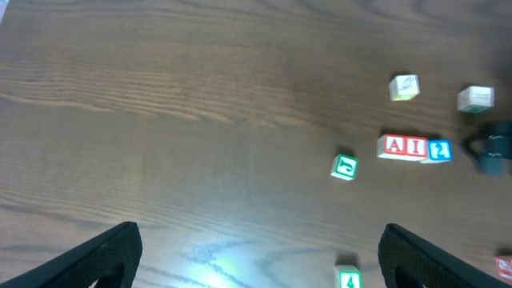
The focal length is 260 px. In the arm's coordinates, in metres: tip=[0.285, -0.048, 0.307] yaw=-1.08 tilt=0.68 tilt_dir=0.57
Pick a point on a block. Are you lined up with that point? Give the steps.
Block: at (404, 84)
Spot straight below the gripper: (269, 211)
Gap right in the picture: about 0.208 m
Gap up in the picture: about 0.193 m
Picture right, in the arm's axes = (cos(yaw), sin(yaw)) = (cos(-1.08), sin(-1.08)) = (0.471, -0.882)
Picture up, in the arm's axes = (-sin(yaw), cos(yaw)) = (0.882, 0.471)
Move = gap right * picture right + gap up * picture up = 0.208 * (0.471, -0.882) + 0.193 * (0.882, 0.471) = (0.268, -0.093) m
New position = tip + move = (0.285, -0.048) + (0.268, -0.093) = (0.553, -0.141) m
Length of the move = sqrt(0.268^2 + (-0.093)^2) = 0.284 m
Lined up (within 0.02 m)? 0.284 >= 0.02, so no
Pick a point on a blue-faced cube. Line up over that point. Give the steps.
Blue-faced cube: at (440, 147)
Spot straight below the gripper: (269, 211)
Gap right in the picture: about 0.247 m
Gap up in the picture: about 0.093 m
Picture right, in the arm's axes = (cos(yaw), sin(yaw)) = (cos(-1.08), sin(-1.08)) = (0.471, -0.882)
Picture up, in the arm's axes = (-sin(yaw), cos(yaw)) = (0.882, 0.471)
Move = gap right * picture right + gap up * picture up = 0.247 * (0.471, -0.882) + 0.093 * (0.882, 0.471) = (0.198, -0.174) m
New position = tip + move = (0.285, -0.048) + (0.198, -0.174) = (0.483, -0.222) m
Length of the move = sqrt(0.198^2 + (-0.174)^2) = 0.264 m
Already lined up (within 0.02 m)? 0.264 >= 0.02, so no
